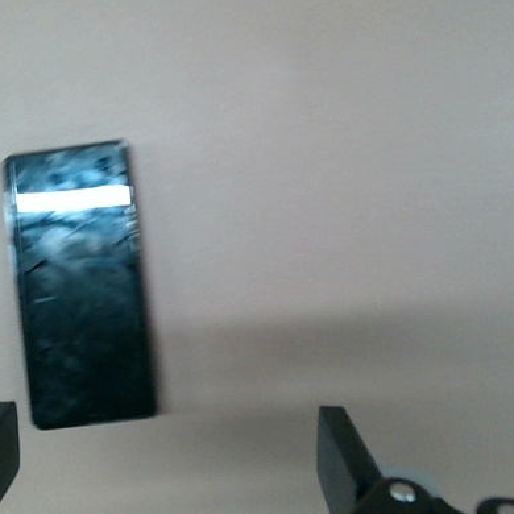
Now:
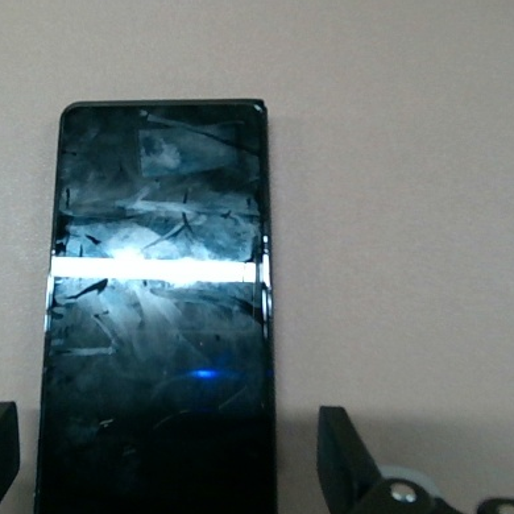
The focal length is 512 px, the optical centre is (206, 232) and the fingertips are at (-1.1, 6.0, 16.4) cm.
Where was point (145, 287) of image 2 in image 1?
[67, 262]
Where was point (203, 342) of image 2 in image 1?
[103, 288]
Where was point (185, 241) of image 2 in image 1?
[86, 232]
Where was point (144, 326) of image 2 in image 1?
[68, 282]
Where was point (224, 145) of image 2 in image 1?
[102, 171]
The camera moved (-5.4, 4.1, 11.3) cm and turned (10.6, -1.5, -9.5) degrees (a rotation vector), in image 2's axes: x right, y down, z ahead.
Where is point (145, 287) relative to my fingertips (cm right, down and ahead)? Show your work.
Match in image 1: (67, 262)
Lens distortion: small
With the camera's turn undone = (67, 262) rotated by (-10.6, 1.5, 9.5) degrees = (67, 335)
Disparity in x = 67 − 145 = -78 px
Pixels from centre = 67 − 206 = -139 px
Depth = (focal length × move right − pixels from centre × move ahead) ÷ disparity = (512 × (-5.4) − (-139) × 11.3) ÷ (-78) = (-2764.8 − (-1570.7)) ÷ (-78) = -1194.1 ÷ (-78) = 15.3 cm
Right of the camera = (x − centre x) × depth ÷ focal length = (145 − 206) × 15.3 ÷ 512 = -1.8 cm
Down from the camera = (y − centre y) × depth ÷ focal length = (287 − 232) × 15.3 ÷ 512 = 1.6 cm
Offset = (right, down, depth) − fingertips = (-1.8, 1.6, 15.3) − (-1.1, 6.0, 16.4) = (-0.7, -4.4, -1.1) cm
Is that point where the fingertips would close? no
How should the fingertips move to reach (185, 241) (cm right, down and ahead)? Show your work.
Match in image 1: (86, 232)
Lens distortion: small
With the camera's turn undone = (86, 232) rotated by (-10.6, 1.5, 9.5) degrees = (92, 308)
Disparity in x = 92 − 185 = -93 px
Pixels from centre = 92 − 206 = -114 px
Depth = (focal length × move right − pixels from centre × move ahead) ÷ disparity = (512 × (-5.4) − (-114) × 11.3) ÷ (-93) = (-2764.8 − (-1288.2)) ÷ (-93) = -1476.6 ÷ (-93) = 15.9 cm
Right of the camera = (x − centre x) × depth ÷ focal length = (185 − 206) × 15.9 ÷ 512 = -0.7 cm
Down from the camera = (y − centre y) × depth ÷ focal length = (241 − 232) × 15.9 ÷ 512 = 0.3 cm
Offset = (right, down, depth) − fingertips = (-0.7, 0.3, 15.9) − (-1.1, 6.0, 16.4) = (0.4, -5.7, -0.5) cm
Is that point where the fingertips would close? no
